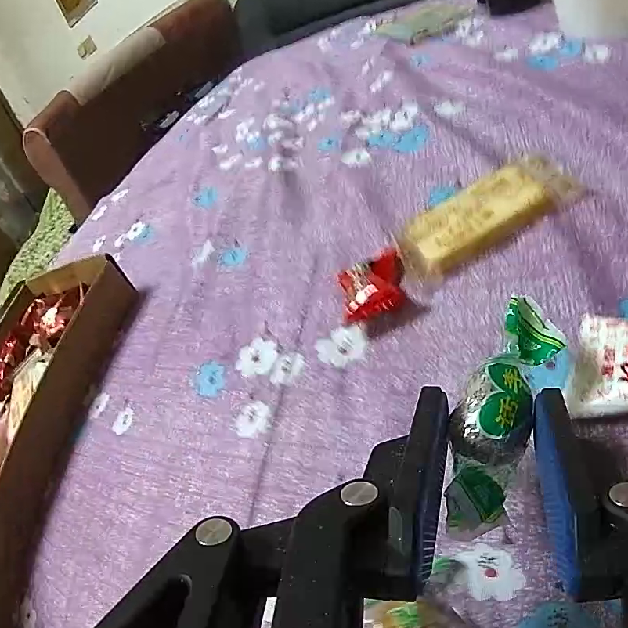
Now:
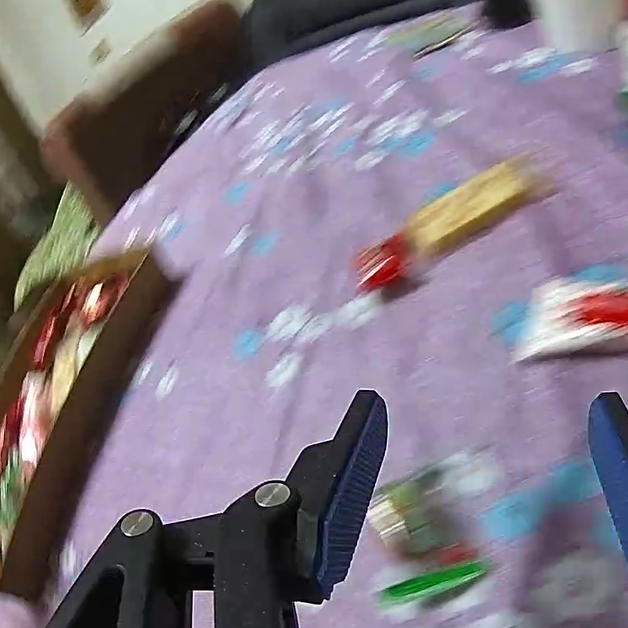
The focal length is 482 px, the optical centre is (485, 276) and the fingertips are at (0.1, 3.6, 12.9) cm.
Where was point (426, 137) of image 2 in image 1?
[423, 130]
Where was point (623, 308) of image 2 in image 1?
out of view
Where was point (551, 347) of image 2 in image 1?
[603, 407]
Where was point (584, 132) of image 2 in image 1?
[612, 128]
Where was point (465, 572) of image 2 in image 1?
out of view
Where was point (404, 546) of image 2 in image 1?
out of view
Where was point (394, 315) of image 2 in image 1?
[386, 355]
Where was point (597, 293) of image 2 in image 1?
out of view
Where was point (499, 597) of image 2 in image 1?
out of view
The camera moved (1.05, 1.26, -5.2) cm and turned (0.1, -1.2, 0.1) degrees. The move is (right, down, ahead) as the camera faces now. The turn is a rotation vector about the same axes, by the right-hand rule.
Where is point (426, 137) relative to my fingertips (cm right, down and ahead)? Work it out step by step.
In image 1: (423, 130)
Lens distortion: small
Corrected for the turn = (423, 130) rotated by (-0.1, 1.2, -0.1) degrees = (433, 131)
Disparity in x = 433 - 426 = 7 px, too small to triangulate
Depth by eye ~ 35.4 cm
Right of the camera ~ -4.5 cm
Down from the camera ~ -10.6 cm
Offset = (right, down, depth) - fingertips = (-4.5, -10.6, 35.4) - (0.1, 3.6, 12.9) = (-4.6, -14.2, 22.5) cm
If I closed now, would that point be between the fingertips? no
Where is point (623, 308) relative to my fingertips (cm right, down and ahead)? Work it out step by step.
In image 1: out of view, so can't triangulate
Depth by eye ~ 18.6 cm
Right of the camera ~ 5.5 cm
Down from the camera ~ 1.3 cm
Offset = (right, down, depth) - fingertips = (5.5, 1.3, 18.6) - (0.1, 3.6, 12.9) = (5.4, -2.3, 5.7) cm
If I closed now, would that point be between the fingertips? no
